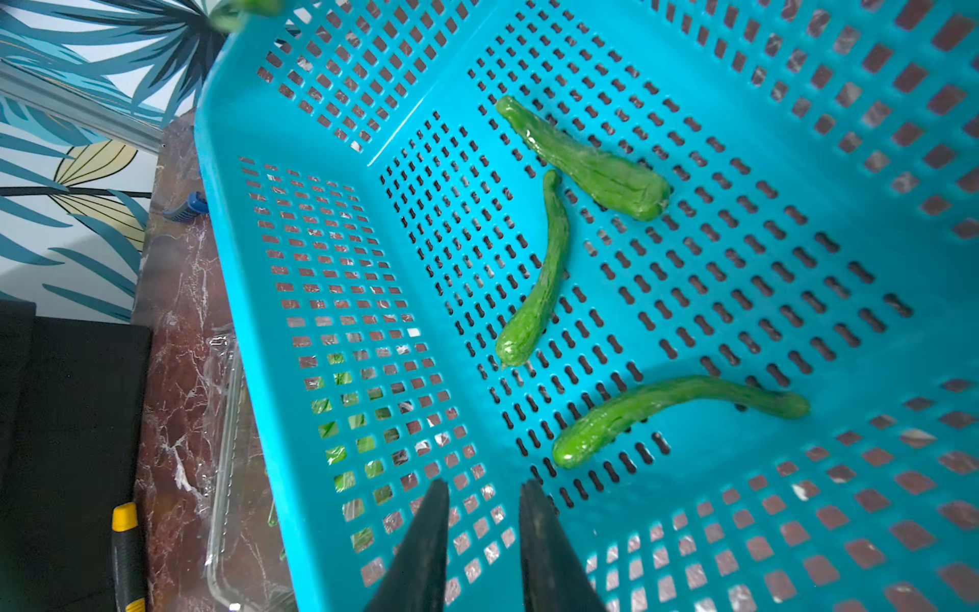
[request] Would the test x < width / 2 evaluate to true for the teal basket at <800, 277>?
[reply] No.
[request] Tapping the teal basket at <800, 277> on its right edge sends it which way, away from the centre or toward the centre of the image?
[reply] Toward the centre.
